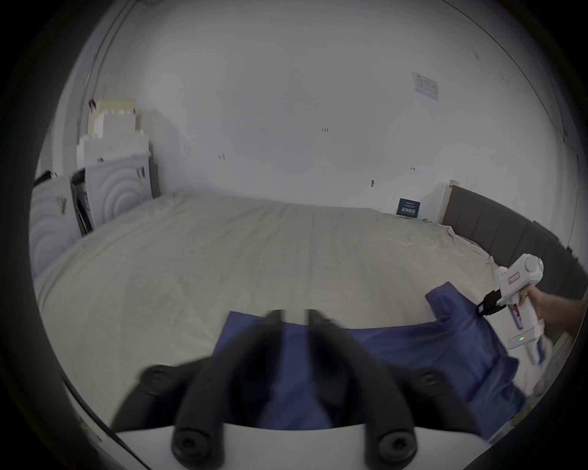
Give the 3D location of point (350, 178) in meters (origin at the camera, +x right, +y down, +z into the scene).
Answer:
(0.338, -0.345, 0.987)

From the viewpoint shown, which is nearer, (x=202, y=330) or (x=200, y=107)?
(x=202, y=330)

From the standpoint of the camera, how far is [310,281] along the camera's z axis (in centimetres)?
39.4

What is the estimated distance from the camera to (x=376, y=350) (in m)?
0.236

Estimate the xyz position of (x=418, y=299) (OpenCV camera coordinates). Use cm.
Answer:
(31.3, 16.3, 34.9)

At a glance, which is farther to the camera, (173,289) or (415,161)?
(415,161)

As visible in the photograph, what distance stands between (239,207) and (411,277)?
789 millimetres

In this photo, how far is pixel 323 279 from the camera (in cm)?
40.5

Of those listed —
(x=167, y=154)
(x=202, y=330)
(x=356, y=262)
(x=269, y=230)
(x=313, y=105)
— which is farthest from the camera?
(x=167, y=154)

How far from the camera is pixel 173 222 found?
0.610 metres

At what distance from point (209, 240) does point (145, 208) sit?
62.6 centimetres

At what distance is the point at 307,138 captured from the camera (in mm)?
912

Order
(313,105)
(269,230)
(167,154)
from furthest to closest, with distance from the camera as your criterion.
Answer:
(167,154) > (313,105) > (269,230)

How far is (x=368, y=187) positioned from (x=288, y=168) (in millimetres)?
508

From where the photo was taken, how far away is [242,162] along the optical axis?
1.007 m

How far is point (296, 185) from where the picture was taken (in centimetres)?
103.9

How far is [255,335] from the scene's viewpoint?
0.077 meters

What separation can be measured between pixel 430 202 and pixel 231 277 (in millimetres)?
1300

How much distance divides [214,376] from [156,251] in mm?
537

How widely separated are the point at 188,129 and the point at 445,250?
1660 mm

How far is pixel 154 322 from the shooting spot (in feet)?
0.752

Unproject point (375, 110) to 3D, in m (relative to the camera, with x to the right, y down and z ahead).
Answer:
(0.479, -0.749, 0.784)
